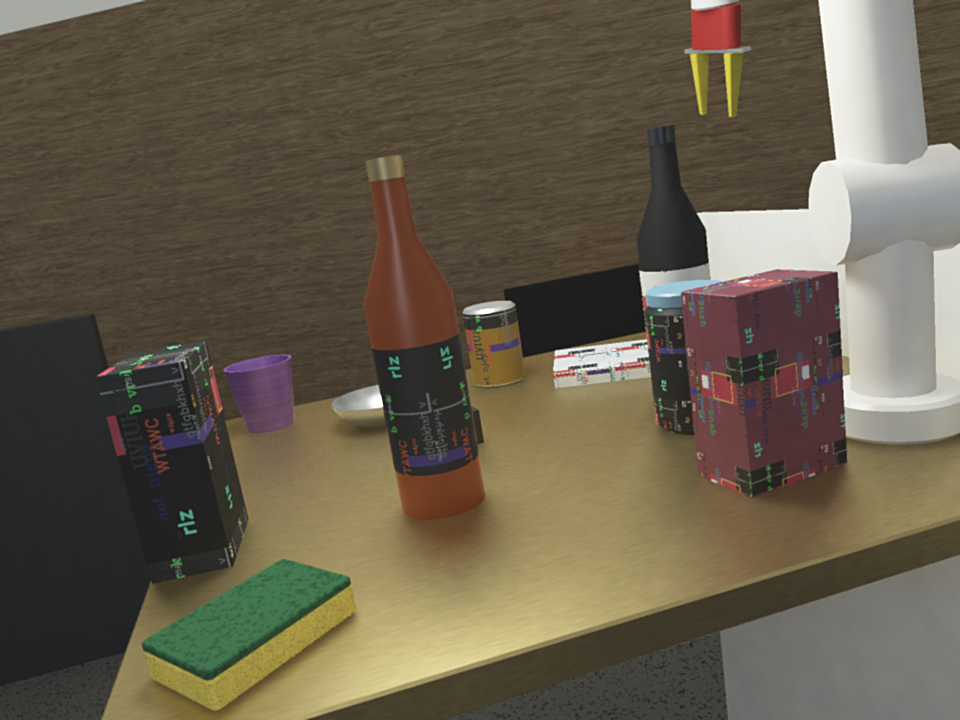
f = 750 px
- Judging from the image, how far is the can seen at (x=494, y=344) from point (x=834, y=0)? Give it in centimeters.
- The distance is about 55.2 cm.
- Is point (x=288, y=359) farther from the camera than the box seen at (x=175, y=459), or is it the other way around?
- Point (x=288, y=359) is further.
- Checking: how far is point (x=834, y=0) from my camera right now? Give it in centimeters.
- About 62.0 cm.
